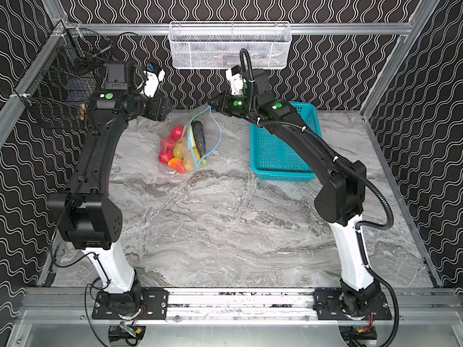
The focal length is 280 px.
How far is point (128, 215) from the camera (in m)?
0.929
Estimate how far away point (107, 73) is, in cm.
63.1
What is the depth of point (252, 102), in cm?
69.3
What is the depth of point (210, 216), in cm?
92.9
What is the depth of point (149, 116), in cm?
74.6
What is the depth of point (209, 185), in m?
1.003
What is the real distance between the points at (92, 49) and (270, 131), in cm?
77.0
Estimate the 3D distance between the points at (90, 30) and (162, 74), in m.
0.387
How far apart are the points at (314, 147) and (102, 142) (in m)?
0.435
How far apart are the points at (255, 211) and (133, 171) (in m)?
0.476
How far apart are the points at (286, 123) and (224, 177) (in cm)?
45.9
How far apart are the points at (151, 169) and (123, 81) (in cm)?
48.9
